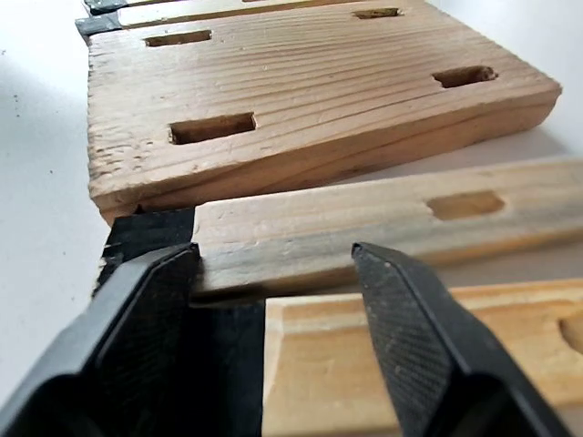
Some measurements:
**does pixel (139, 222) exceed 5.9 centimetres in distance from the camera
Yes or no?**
yes

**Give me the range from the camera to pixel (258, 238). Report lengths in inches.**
4.0 inches

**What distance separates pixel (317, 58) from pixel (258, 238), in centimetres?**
11.9 centimetres

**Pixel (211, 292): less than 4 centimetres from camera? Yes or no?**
no

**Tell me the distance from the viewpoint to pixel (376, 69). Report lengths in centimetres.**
15.3 centimetres

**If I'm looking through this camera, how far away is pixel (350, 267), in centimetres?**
10.0 centimetres

